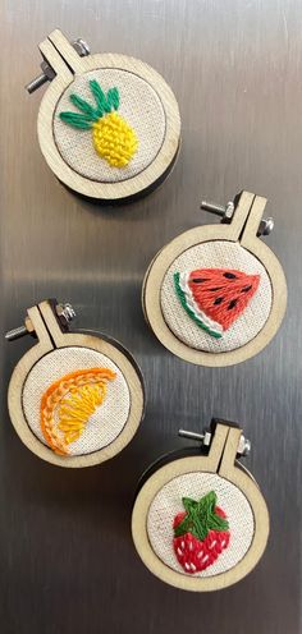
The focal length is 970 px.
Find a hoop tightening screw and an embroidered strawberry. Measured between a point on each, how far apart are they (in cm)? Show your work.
Hoop tightening screw: pixel (229, 214), depth ~ 30.0 cm
Embroidered strawberry: pixel (200, 533), depth ~ 29.9 cm
Difference in the image plane ~ 9.9 cm
Depth difference = 30.0 - 29.9 = 0.1 cm
Total distance = sqrt(difference in the image plane**2 + depth difference**2) = sqrt(9.9**2 + 0.1**2) = 9.9 cm
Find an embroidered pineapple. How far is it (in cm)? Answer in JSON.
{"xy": [104, 125], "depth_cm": 29.6}
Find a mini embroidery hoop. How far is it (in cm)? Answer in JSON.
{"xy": [227, 472], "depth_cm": 30.6}
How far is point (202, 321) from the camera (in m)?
0.296
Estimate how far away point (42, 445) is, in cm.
30.9
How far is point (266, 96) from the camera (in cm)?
31.9
